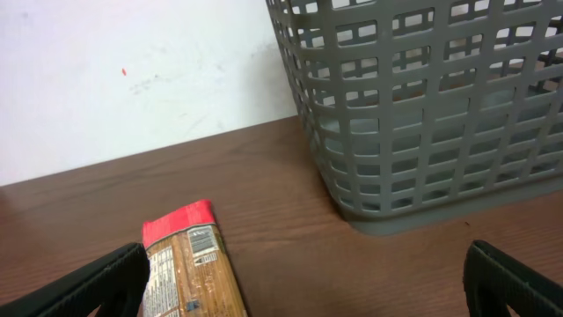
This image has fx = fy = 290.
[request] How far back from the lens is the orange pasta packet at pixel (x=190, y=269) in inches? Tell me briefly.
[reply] Somewhere near 10.8 inches.
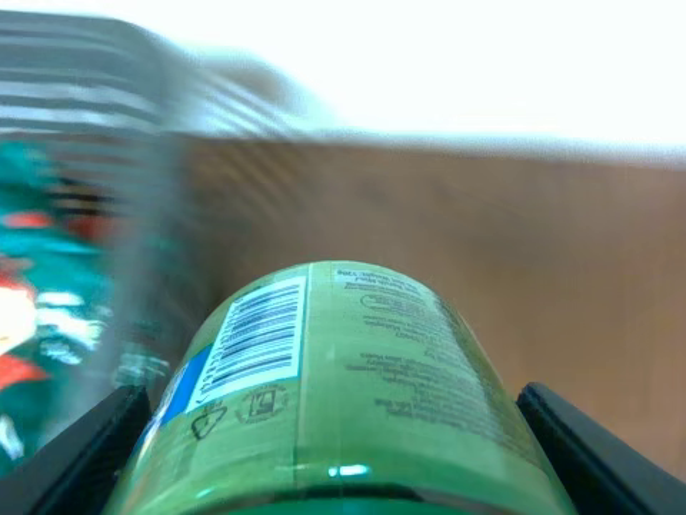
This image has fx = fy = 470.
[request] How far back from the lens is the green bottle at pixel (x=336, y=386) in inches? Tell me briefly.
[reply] Somewhere near 2.6 inches.
